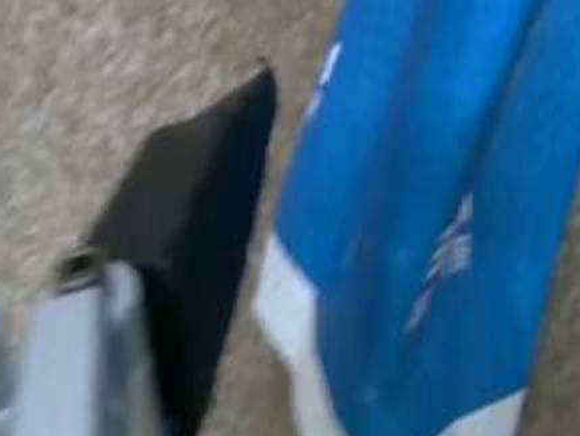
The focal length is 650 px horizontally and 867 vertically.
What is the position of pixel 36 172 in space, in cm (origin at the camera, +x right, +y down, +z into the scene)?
(-7.8, -1.2, 22.2)

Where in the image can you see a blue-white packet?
(465, 171)

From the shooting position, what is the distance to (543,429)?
0.525ft

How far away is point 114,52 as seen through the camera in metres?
0.212

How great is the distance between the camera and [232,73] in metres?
0.196

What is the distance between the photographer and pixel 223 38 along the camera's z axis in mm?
197

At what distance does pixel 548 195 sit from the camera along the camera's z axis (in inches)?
4.96

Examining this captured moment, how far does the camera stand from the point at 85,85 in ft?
0.709

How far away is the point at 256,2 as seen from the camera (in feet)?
0.633

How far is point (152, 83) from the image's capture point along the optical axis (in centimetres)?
20.6
